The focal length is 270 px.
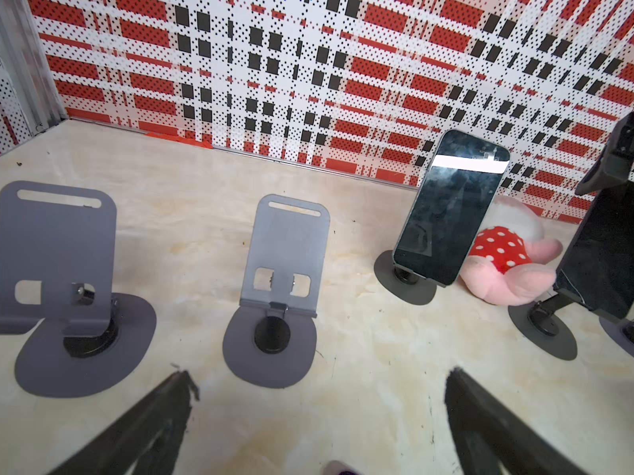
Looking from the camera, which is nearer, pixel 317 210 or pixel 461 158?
pixel 317 210

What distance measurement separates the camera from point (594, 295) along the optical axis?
291 mm

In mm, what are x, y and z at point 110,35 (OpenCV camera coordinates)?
(-319, -293, 413)

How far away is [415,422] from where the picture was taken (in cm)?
22.6

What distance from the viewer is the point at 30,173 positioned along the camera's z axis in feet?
1.084

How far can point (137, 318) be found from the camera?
9.23 inches

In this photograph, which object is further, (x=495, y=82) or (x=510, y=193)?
(x=510, y=193)

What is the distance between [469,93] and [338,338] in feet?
1.627

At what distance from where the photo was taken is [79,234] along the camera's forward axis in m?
0.166

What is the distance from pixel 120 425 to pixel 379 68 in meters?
0.536

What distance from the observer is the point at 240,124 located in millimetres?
517

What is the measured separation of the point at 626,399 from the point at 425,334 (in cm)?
23.0

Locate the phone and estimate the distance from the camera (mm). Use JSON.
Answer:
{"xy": [619, 250], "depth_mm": 294}

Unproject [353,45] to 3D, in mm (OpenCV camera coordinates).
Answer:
(61, -300, 443)

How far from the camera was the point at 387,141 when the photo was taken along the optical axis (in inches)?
21.89

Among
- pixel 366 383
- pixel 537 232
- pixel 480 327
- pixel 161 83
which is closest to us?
pixel 366 383

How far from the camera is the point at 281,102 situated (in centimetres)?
49.5

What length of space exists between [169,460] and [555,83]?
0.717 m
